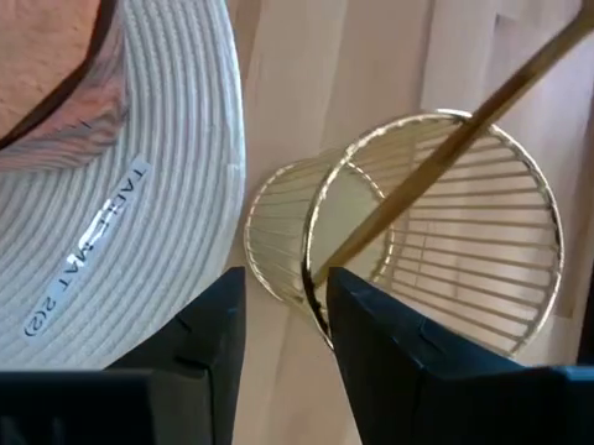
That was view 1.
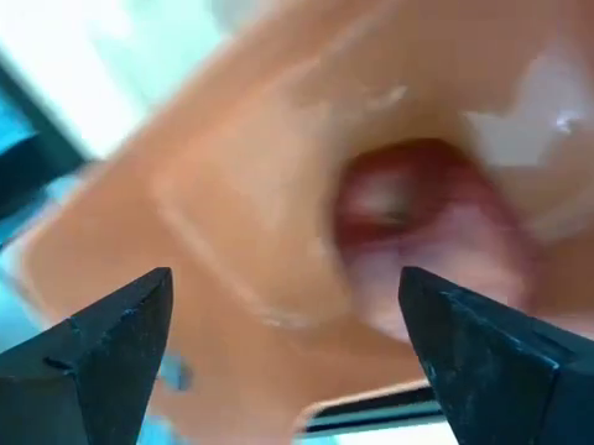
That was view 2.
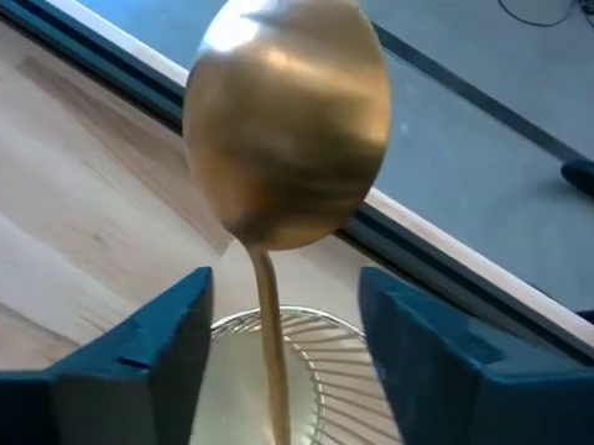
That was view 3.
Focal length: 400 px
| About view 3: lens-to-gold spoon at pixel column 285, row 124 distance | 8 cm |
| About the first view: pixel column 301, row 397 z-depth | 22 cm |
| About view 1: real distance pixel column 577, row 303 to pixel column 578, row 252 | 3 cm |
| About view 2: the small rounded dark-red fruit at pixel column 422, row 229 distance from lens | 14 cm |
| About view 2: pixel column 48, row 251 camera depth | 15 cm |
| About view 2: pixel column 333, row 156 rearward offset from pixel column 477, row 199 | 4 cm |
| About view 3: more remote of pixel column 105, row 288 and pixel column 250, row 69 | Pixel column 105, row 288 |
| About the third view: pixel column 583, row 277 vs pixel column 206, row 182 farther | Pixel column 583, row 277 |
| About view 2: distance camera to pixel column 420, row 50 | 15 cm |
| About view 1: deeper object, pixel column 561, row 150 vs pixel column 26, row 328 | Pixel column 561, row 150 |
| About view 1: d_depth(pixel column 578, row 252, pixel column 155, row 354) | 21 cm |
